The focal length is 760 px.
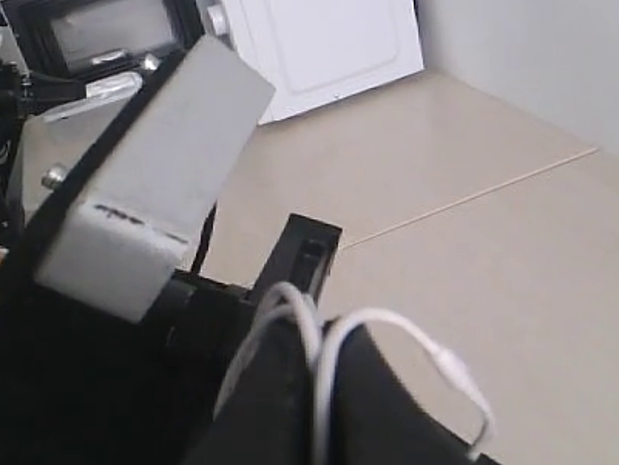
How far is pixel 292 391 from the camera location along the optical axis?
3.73 inches

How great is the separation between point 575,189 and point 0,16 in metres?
1.207

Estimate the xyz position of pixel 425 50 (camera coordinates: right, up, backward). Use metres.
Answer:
(0.197, 0.310, -1.276)

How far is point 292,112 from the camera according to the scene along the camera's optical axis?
121.4 cm

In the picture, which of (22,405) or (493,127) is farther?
(493,127)

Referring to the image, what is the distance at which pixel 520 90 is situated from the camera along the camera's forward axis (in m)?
1.030

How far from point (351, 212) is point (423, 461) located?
851 mm

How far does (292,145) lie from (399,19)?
285 millimetres

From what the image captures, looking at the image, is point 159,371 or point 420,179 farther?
point 420,179

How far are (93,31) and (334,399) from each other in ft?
5.327

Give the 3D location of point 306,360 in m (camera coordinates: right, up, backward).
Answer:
(0.000, -0.017, -0.103)

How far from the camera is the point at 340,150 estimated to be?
3.559 ft

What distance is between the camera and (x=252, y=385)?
0.317 feet

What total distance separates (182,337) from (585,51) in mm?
793

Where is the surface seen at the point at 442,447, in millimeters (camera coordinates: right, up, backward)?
(14, -22, -83)

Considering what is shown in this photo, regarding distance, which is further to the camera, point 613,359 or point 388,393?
point 613,359

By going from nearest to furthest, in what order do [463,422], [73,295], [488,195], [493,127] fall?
[73,295]
[463,422]
[488,195]
[493,127]

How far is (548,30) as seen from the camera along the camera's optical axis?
0.914m

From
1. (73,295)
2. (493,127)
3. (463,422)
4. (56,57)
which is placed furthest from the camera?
(56,57)

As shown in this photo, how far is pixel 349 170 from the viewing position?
1.022m

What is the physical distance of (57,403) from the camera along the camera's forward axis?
182 millimetres

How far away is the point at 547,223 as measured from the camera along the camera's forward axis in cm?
80.9

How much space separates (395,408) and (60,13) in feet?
5.303
